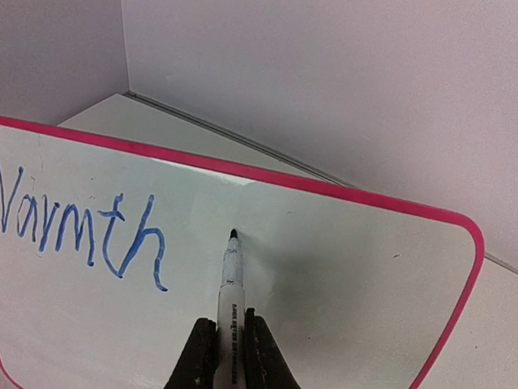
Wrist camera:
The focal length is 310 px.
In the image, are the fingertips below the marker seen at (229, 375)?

Nope.

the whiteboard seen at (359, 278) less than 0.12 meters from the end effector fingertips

yep

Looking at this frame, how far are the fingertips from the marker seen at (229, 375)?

0.9 inches from the fingertips.

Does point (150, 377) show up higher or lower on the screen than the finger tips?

Point (150, 377) is lower in the frame.

